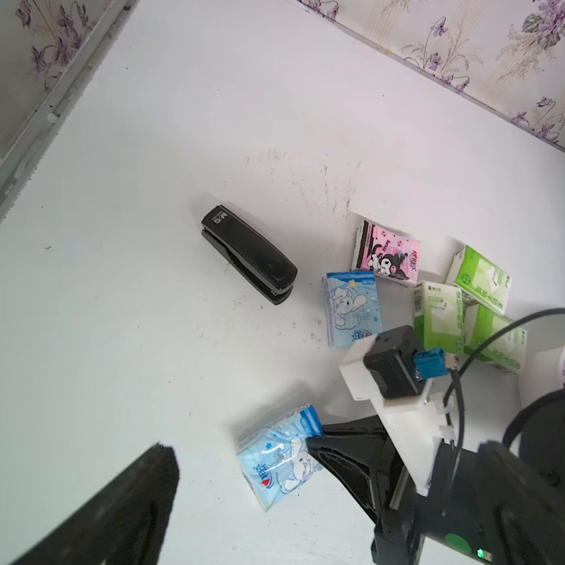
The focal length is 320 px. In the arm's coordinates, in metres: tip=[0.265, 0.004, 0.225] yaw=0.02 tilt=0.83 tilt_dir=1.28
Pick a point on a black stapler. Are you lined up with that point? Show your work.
Black stapler: at (265, 267)
Where the gripper would land if it went straight down: (252, 410)
Gap right in the picture ≈ -0.001 m
Gap up in the picture ≈ 0.117 m
Picture right, in the arm's axes = (cos(yaw), sin(yaw)) = (cos(0.02), sin(0.02)) = (1.000, 0.020)
Picture up, in the arm's axes = (-sin(yaw), cos(yaw)) = (-0.020, 1.000)
Move = gap right · picture right + gap up · picture up = -0.001 · (1.000, 0.020) + 0.117 · (-0.020, 1.000) = (-0.003, 0.117) m
New position = tip + move = (0.265, 0.004) + (-0.003, 0.117) = (0.262, 0.121) m
Distance to move = √((-0.003)² + 0.117²) = 0.117 m
Lined up (within 0.02 m)? 0.117 ≥ 0.02, so no
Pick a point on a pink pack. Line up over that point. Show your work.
Pink pack: at (385, 250)
Where the gripper would land if it went straight down: (252, 410)
Gap right in the picture ≈ 0.131 m
Gap up in the picture ≈ 0.154 m
Picture right, in the arm's axes = (cos(yaw), sin(yaw)) = (cos(0.02), sin(0.02)) = (1.000, 0.020)
Picture up, in the arm's axes = (-sin(yaw), cos(yaw)) = (-0.020, 1.000)
Move = gap right · picture right + gap up · picture up = 0.131 · (1.000, 0.020) + 0.154 · (-0.020, 1.000) = (0.128, 0.157) m
New position = tip + move = (0.265, 0.004) + (0.128, 0.157) = (0.393, 0.161) m
Distance to move = √(0.128² + 0.157²) = 0.203 m
Lined up already (within 0.02 m)? 0.203 ≥ 0.02, so no
